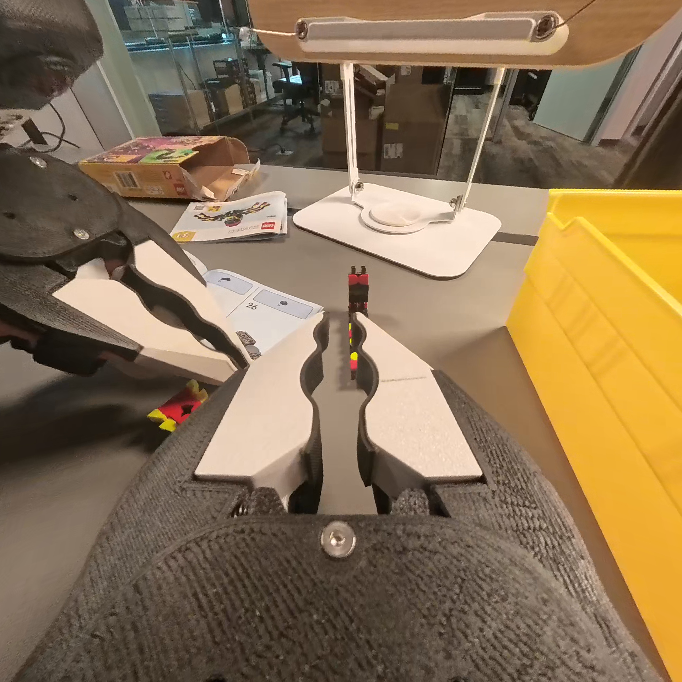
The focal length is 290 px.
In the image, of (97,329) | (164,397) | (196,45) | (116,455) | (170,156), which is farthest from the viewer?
(196,45)

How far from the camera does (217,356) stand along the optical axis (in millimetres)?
167

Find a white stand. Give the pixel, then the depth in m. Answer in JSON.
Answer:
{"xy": [398, 228], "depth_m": 0.337}

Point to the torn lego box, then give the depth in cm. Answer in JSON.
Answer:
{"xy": [162, 169], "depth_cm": 38.1}

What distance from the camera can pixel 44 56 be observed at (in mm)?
91

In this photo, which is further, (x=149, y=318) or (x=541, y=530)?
(x=149, y=318)

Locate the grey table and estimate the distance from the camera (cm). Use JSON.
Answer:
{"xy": [424, 306], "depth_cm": 25.7}

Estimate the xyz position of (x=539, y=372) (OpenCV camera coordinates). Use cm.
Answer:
(13.2, 2.1, 19.0)

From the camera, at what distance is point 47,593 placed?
0.130m

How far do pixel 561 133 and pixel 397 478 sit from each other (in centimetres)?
468.5

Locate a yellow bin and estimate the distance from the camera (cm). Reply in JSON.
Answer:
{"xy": [609, 332], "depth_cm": 13.2}

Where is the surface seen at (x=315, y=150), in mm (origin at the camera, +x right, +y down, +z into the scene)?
(-270, -2027, 3043)

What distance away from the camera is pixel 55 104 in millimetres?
2404

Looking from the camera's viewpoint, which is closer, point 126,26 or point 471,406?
point 471,406

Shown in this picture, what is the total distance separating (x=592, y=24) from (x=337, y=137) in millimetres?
2736

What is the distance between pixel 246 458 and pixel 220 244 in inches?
12.71

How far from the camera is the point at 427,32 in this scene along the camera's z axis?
0.712 ft

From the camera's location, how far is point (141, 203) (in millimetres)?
413

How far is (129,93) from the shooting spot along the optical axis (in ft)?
8.664

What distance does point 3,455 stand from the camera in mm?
172

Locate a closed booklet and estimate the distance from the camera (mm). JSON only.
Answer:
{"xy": [236, 217], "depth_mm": 364}

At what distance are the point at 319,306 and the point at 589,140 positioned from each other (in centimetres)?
425.9
